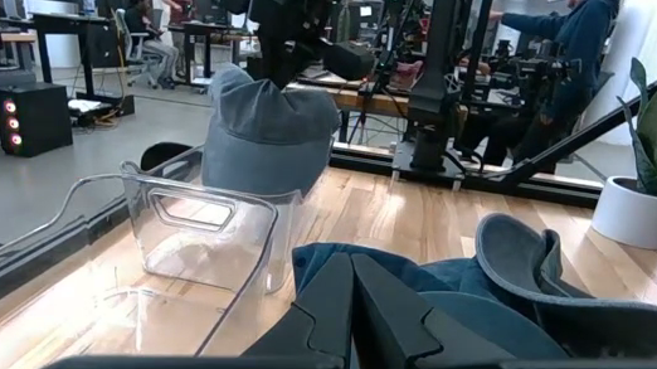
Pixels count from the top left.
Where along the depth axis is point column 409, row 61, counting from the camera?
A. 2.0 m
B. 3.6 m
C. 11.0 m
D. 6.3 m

A

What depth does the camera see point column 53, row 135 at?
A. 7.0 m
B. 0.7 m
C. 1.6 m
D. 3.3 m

D

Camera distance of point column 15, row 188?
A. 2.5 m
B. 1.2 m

A

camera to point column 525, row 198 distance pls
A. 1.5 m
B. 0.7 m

B

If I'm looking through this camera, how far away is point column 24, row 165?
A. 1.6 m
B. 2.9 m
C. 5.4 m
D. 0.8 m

B

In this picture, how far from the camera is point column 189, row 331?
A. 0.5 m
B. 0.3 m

B

